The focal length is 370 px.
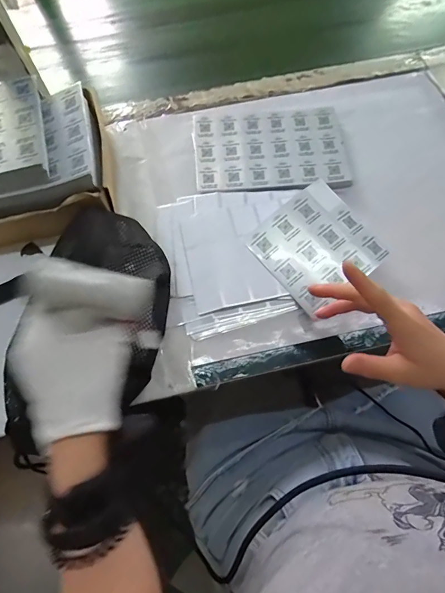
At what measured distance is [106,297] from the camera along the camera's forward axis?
268mm

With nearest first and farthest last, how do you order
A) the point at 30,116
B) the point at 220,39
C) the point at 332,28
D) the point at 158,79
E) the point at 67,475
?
1. the point at 67,475
2. the point at 30,116
3. the point at 332,28
4. the point at 220,39
5. the point at 158,79

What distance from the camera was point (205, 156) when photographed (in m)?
0.503

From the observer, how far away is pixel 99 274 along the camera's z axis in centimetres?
26.9

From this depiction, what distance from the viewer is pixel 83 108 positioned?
434 mm

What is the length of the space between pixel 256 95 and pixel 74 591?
623mm

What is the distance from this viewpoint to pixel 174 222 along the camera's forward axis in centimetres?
47.1

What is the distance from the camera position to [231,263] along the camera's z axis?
1.477ft

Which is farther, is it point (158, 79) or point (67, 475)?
point (158, 79)

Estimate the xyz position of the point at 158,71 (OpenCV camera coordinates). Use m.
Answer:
(-0.153, -0.538, 0.882)

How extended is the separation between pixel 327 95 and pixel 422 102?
0.145 m

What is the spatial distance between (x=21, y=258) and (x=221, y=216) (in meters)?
0.265

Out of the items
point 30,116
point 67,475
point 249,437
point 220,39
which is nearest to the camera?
point 67,475

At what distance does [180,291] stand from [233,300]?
0.218ft

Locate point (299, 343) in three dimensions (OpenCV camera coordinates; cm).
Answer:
(9.1, 5.6, 43.5)

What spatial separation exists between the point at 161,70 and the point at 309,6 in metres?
0.369

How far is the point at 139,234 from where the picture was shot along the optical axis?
44.9cm

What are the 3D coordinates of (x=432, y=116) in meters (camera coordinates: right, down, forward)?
(0.310, -0.266, 0.540)

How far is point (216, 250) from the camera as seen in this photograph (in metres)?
0.457

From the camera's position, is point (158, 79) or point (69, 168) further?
point (158, 79)

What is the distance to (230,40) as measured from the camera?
79.7cm

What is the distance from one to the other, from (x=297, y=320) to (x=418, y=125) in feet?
1.224

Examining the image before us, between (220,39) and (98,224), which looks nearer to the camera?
(98,224)
